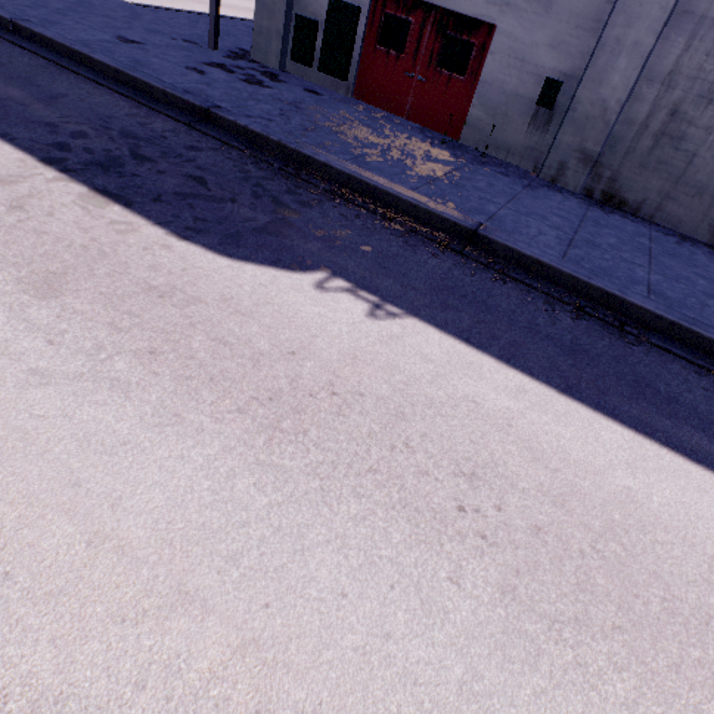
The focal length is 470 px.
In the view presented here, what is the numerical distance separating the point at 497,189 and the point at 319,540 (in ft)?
24.1

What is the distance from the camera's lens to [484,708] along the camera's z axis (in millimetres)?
2427

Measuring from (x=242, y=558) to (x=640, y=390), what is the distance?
4.26 metres

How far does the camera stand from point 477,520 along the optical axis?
3.23 meters

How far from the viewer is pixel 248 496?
3.03 metres

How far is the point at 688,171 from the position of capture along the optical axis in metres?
8.46

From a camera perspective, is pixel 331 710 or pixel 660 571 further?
pixel 660 571

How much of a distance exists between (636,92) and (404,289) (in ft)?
23.3

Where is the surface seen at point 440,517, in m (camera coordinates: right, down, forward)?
(0.57, 1.05, 3.19)

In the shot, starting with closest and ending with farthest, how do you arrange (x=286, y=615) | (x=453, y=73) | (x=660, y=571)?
(x=286, y=615)
(x=660, y=571)
(x=453, y=73)

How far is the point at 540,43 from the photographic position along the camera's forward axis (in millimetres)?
8688

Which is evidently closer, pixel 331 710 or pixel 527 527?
pixel 331 710

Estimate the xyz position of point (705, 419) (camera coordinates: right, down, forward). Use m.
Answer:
(3.64, 0.65, 4.68)

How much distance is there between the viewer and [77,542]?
2656 millimetres

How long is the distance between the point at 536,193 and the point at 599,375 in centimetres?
515

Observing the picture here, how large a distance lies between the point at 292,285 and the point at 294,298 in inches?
9.3

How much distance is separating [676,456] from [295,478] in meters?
3.44

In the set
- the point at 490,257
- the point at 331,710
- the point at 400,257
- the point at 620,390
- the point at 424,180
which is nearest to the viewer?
the point at 331,710

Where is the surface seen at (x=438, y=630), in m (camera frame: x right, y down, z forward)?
(0.46, 1.47, 2.66)

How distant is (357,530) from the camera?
300 centimetres

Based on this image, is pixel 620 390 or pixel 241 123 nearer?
pixel 620 390

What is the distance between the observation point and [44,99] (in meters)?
7.20

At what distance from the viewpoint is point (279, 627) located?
253 cm
